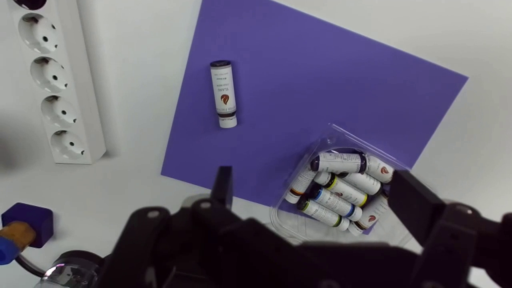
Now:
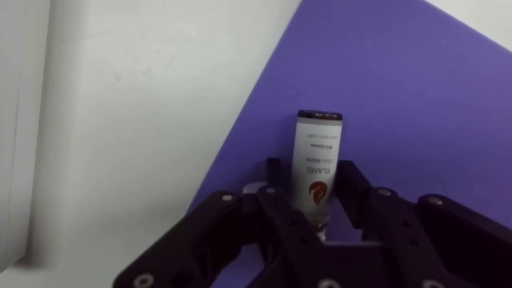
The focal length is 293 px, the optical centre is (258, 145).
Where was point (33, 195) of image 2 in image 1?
[101, 123]
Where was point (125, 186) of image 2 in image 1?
[142, 112]
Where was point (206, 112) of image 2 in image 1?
[169, 69]
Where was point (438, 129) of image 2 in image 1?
[280, 59]
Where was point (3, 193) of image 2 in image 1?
[91, 123]
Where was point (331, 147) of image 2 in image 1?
[226, 78]
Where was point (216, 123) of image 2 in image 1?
[175, 74]
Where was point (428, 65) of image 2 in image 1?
[268, 28]
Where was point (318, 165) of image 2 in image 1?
[221, 87]
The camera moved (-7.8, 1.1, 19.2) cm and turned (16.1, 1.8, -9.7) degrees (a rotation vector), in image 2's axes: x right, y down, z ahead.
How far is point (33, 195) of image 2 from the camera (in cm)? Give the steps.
Same point in image 1: (101, 123)
Lens distortion: small
Without the rotation = (101, 123) rotated by (-16.1, -1.8, 9.7) degrees = (87, 178)
Disparity in x = 87 − 33 = 54 px
Pixels from centre = 87 − 258 = -171 px
Depth = (focal length × move right − pixels from centre × move ahead) / disparity = (293 × (-7.8) − (-171) × 19.2) / 54 = (-2285.4 − (-3283.2)) / 54 = 997.8 / 54 = 18.5 cm
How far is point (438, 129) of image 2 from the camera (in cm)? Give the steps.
Same point in image 1: (280, 59)
Lens distortion: small
Without the rotation = (280, 59) rotated by (-16.1, -1.8, 9.7) degrees = (277, 147)
Disparity in x = 277 − 438 = -161 px
Pixels from centre = 277 − 258 = 19 px
Depth = (focal length × move right − pixels from centre × move ahead) / disparity = (293 × (-7.8) − 19 × 19.2) / (-161) = (-2285.4 − 364.8) / (-161) = -2650.2 / (-161) = 16.5 cm
